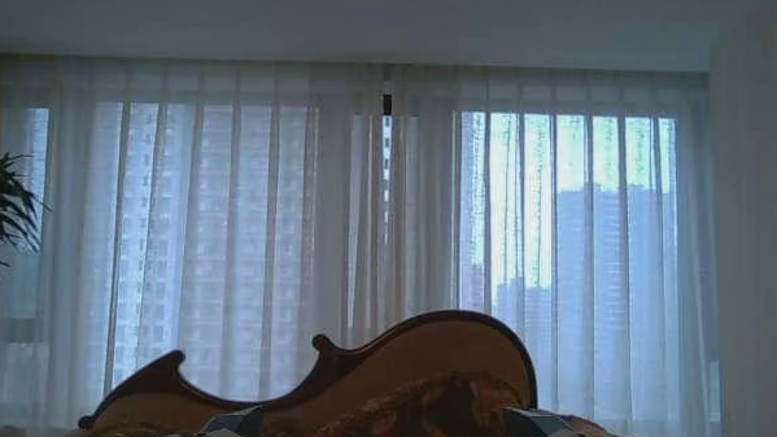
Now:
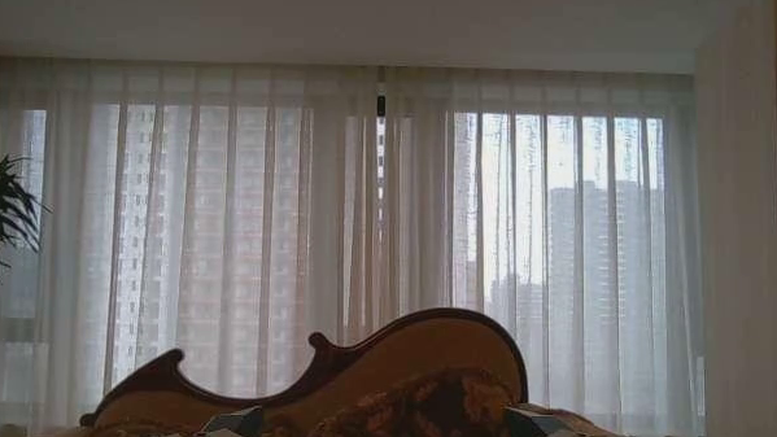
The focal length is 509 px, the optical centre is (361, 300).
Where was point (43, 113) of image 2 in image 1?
[45, 111]
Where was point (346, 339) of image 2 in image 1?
[351, 341]
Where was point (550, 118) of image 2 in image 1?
[560, 118]
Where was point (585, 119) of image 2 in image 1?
[596, 119]
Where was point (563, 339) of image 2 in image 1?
[573, 342]
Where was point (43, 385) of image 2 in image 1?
[43, 387]
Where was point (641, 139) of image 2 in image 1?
[653, 139]
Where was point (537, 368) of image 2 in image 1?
[546, 373]
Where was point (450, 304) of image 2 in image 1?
[457, 306]
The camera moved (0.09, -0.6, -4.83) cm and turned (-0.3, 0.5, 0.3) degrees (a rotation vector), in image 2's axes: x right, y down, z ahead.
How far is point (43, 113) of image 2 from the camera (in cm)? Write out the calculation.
Same point in image 1: (45, 111)
Lens distortion: small
With the camera's turn undone = (45, 111) rotated by (0.3, -0.5, -0.3) degrees = (37, 109)
Shift in x = 37 - 43 = -6 px, too small to triangulate
Depth by eye: about 262.6 cm
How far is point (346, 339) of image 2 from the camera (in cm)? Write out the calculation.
Same point in image 1: (351, 341)
Lens distortion: small
With the camera's turn undone = (351, 341) rotated by (0.3, -0.5, -0.3) degrees = (347, 338)
Shift in x = 347 - 346 = 1 px, too small to triangulate
Depth by eye: about 254.5 cm
